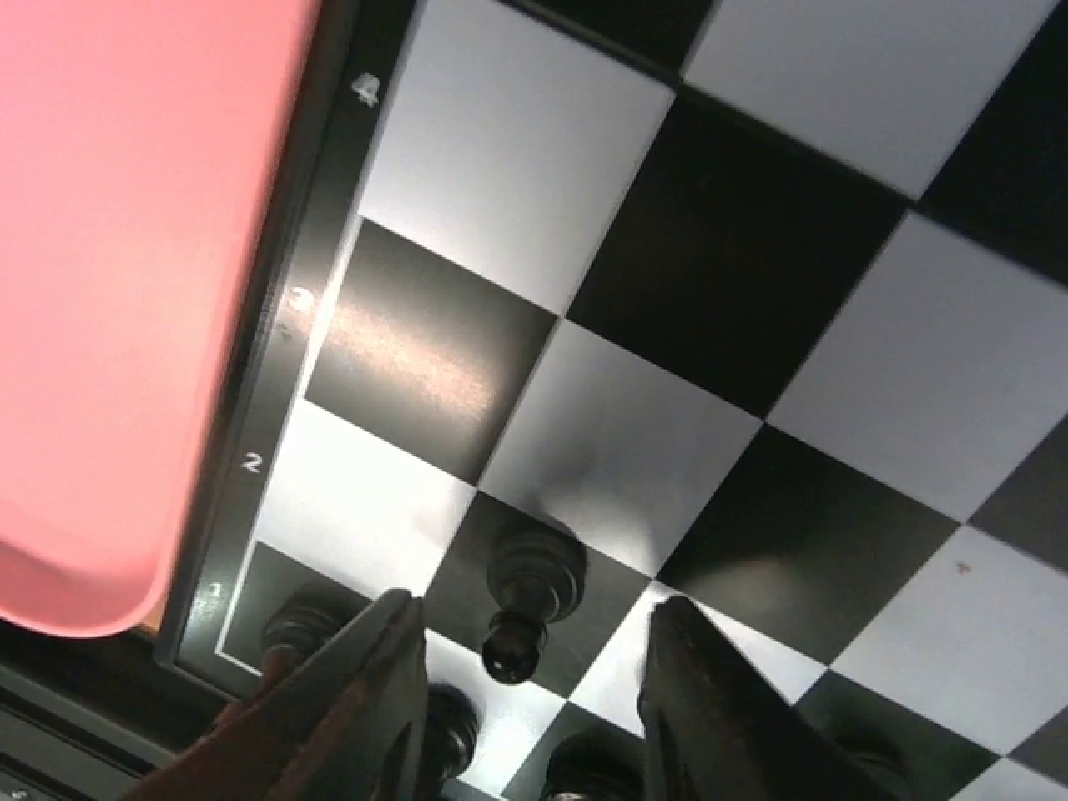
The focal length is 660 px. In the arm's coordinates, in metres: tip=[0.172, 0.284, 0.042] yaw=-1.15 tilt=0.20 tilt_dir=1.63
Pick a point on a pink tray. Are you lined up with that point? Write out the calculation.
Pink tray: at (146, 109)
Where the gripper would land: (542, 631)
Gap right in the picture ≈ -0.070 m
Gap up in the picture ≈ 0.072 m
Picture right, in the arm's axes = (cos(yaw), sin(yaw)) = (cos(-1.15), sin(-1.15)) = (0.408, -0.913)
Picture up, in the arm's axes = (-sin(yaw), cos(yaw)) = (0.913, 0.408)
Move = gap right × picture right + gap up × picture up = -0.070 × (0.408, -0.913) + 0.072 × (0.913, 0.408) = (0.037, 0.093) m
Target = tip + move = (0.172, 0.284) + (0.037, 0.093) = (0.209, 0.377) m
Distance to move = √(0.037² + 0.093²) = 0.100 m
Lined up (within 0.02 m)? 0.100 ≥ 0.02, so no
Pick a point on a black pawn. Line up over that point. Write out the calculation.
Black pawn: at (536, 576)
Where the gripper would land: (542, 631)
Gap right in the picture ≈ -0.002 m
Gap up in the picture ≈ 0.003 m
Picture right, in the arm's axes = (cos(yaw), sin(yaw)) = (cos(-1.15), sin(-1.15)) = (0.408, -0.913)
Picture up, in the arm's axes = (-sin(yaw), cos(yaw)) = (0.913, 0.408)
Move = gap right × picture right + gap up × picture up = -0.002 × (0.408, -0.913) + 0.003 × (0.913, 0.408) = (0.002, 0.003) m
Target = tip + move = (0.172, 0.284) + (0.002, 0.003) = (0.174, 0.287) m
Distance to move = √(0.002² + 0.003²) = 0.004 m
Lined up before moving (within 0.02 m)? 0.004 < 0.02, so yes
